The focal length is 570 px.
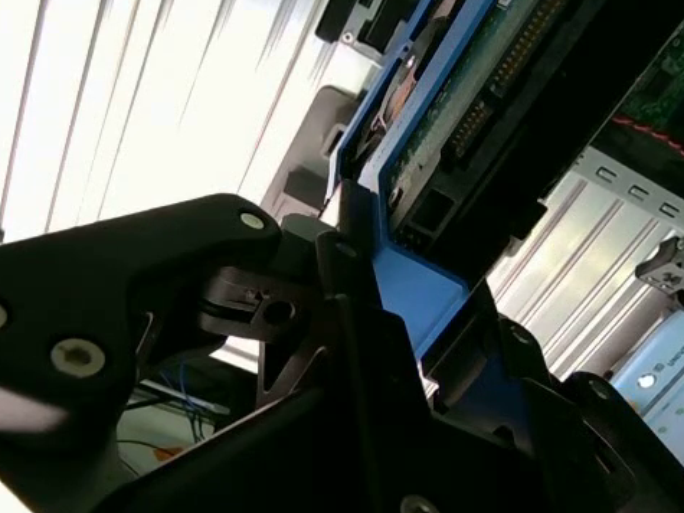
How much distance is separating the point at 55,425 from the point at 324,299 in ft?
0.156

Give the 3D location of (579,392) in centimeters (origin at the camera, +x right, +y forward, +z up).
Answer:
(5.1, 11.8, -2.9)

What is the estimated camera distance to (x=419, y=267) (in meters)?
0.127

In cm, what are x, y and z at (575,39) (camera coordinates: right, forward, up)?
(4.3, 10.6, 4.0)

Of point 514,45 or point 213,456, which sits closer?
point 213,456

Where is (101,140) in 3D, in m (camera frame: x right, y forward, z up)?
(-0.197, 0.476, 0.095)

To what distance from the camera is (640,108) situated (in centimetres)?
43.1

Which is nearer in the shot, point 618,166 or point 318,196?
point 618,166

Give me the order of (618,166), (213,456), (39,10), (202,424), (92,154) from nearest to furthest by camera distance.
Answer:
(213,456) → (618,166) → (39,10) → (92,154) → (202,424)

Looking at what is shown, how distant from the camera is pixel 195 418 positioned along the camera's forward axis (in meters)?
1.494

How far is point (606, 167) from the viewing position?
29.4 cm

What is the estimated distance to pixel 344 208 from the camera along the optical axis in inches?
5.59

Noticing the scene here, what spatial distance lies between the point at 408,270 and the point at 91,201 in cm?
44.4

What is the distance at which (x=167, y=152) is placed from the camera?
0.478 meters

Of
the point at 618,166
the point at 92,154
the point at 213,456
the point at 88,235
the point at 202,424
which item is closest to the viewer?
the point at 213,456

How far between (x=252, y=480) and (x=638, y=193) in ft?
0.965

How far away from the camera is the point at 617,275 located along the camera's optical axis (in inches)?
20.51

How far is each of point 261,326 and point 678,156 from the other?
0.920ft

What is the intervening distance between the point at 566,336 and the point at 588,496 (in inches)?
20.22

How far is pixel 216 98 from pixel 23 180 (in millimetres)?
189

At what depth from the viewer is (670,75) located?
1.375 feet

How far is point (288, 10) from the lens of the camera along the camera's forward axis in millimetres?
423

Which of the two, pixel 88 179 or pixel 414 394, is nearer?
pixel 414 394
